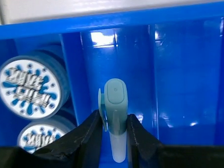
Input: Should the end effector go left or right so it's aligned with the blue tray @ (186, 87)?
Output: That's right.
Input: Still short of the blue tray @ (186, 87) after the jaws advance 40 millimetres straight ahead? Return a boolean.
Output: True
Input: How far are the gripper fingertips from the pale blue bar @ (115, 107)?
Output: About 0.023 metres.
